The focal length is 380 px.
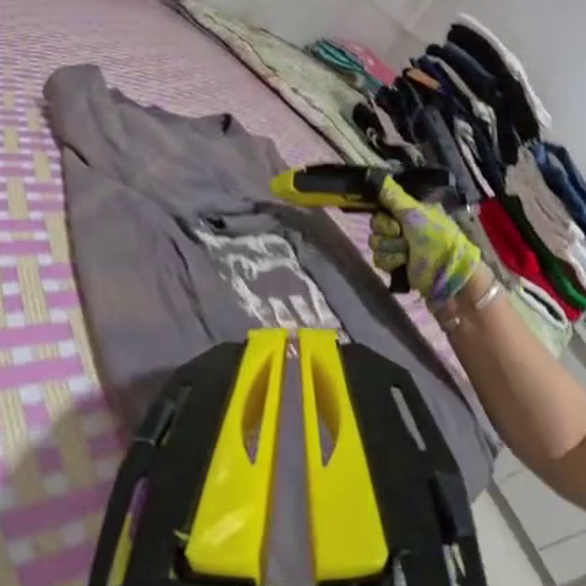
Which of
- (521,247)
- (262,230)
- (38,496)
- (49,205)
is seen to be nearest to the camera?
(38,496)

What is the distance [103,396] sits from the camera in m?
0.243

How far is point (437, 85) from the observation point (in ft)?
3.552

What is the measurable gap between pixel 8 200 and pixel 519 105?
4.457 ft

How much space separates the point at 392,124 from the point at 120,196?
0.984 metres

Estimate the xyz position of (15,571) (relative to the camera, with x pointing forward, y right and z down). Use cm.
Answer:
(13.8, -15.0, 14.2)

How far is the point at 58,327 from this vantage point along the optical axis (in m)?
0.254

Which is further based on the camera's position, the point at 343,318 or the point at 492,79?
the point at 492,79

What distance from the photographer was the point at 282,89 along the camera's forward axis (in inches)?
49.25

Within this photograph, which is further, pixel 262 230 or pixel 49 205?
pixel 262 230

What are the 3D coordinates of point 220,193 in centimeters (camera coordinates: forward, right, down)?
(52.3, -10.0, -13.9)

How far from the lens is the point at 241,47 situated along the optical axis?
144.0 cm

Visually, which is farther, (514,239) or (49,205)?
(514,239)

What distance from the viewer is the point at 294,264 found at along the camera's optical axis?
47.6 centimetres

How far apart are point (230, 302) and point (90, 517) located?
22.4cm

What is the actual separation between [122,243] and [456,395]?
42.9 centimetres

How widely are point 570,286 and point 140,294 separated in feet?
3.466

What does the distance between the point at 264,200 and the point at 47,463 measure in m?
0.472

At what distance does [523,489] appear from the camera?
5.627 feet

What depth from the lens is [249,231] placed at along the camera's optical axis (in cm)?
47.0

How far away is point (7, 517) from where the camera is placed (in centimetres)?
15.6

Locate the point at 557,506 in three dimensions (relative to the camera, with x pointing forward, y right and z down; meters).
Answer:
(1.579, 1.449, 1.127)

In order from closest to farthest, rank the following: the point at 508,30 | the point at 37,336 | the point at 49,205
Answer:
the point at 37,336 < the point at 49,205 < the point at 508,30
